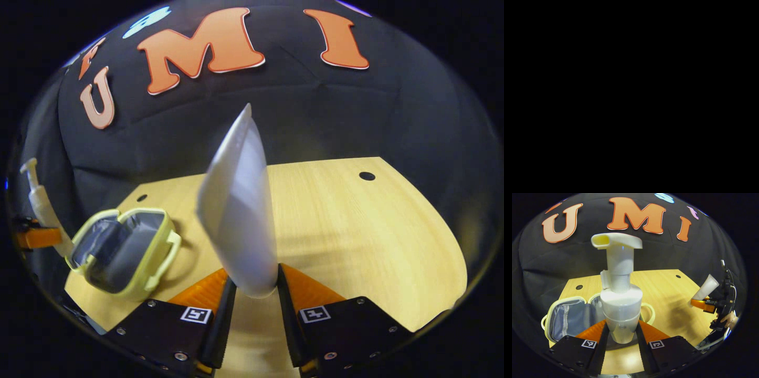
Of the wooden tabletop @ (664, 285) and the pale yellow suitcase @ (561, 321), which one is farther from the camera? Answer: wooden tabletop
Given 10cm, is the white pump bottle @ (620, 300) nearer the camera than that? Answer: yes
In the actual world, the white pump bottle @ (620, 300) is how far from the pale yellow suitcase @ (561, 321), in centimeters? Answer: 41.2
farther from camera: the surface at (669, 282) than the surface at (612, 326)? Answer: yes
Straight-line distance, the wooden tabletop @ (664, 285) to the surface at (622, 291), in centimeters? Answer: 58.3
